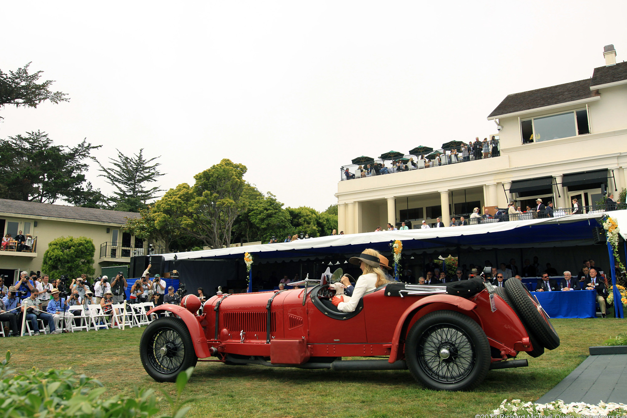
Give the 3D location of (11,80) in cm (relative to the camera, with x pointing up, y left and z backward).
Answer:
(971, 2276, -3483)

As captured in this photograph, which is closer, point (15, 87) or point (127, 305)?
point (127, 305)

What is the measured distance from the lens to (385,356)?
5213mm

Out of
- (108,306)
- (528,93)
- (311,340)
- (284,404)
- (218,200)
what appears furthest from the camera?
(218,200)

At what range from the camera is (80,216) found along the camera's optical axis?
35716 millimetres

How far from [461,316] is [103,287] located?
1429 cm

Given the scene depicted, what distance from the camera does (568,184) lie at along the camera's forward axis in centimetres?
2333

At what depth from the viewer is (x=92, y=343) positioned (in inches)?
383

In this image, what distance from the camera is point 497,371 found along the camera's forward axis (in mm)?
5495

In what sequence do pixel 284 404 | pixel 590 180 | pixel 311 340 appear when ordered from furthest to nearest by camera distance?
pixel 590 180
pixel 311 340
pixel 284 404

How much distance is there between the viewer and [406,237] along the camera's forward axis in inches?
596

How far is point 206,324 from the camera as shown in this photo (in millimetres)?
5998

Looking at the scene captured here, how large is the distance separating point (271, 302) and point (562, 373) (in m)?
3.35

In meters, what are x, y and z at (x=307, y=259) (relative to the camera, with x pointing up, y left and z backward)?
(-2.57, 0.29, -23.72)

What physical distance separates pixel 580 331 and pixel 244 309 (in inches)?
279

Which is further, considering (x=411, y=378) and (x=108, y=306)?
(x=108, y=306)

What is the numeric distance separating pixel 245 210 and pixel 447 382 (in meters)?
32.9

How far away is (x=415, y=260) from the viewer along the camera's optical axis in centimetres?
2205

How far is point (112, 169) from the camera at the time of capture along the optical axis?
55727mm

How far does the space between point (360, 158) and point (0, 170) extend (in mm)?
34372

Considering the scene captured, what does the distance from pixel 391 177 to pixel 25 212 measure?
84.6 feet

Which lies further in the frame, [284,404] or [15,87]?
[15,87]

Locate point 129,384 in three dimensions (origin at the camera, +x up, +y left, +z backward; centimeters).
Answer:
(-199, 208, -523)
